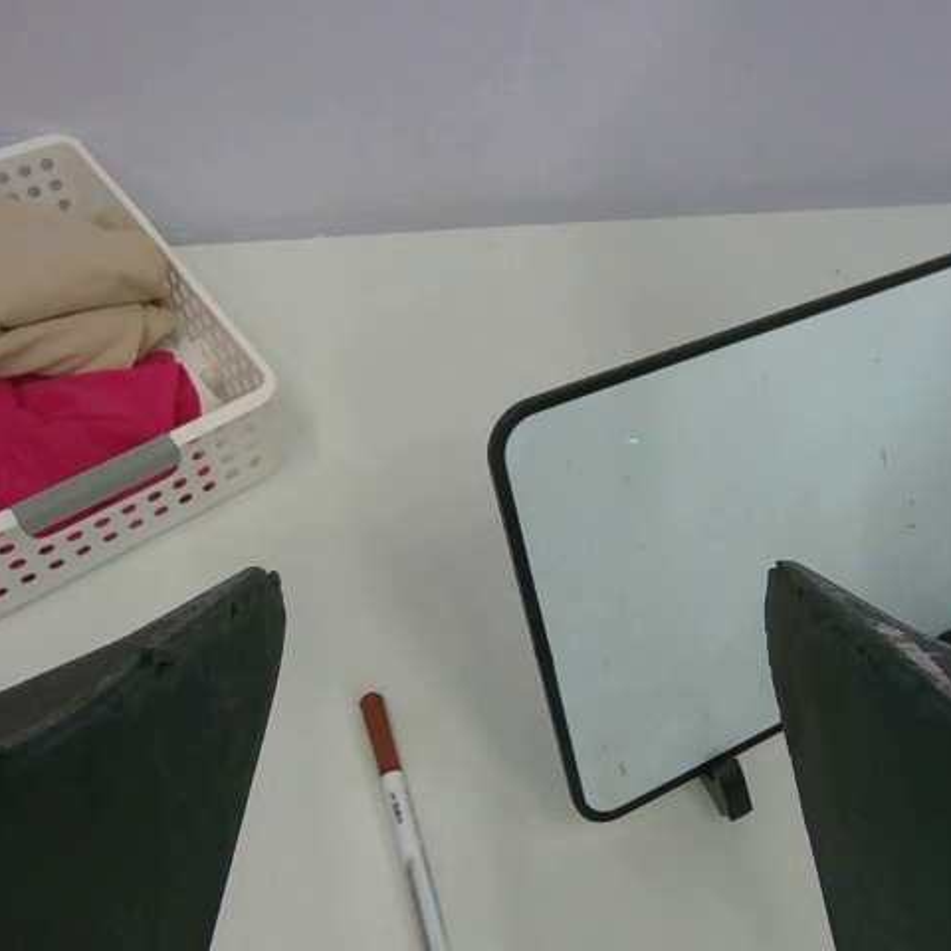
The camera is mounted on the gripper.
- How much farther forward along the gripper's axis is the marker at 387,761 than the fingertips?
- around 7.9 cm
- Which way should the end effector shift to line up with the marker at 387,761, left or right?
- left
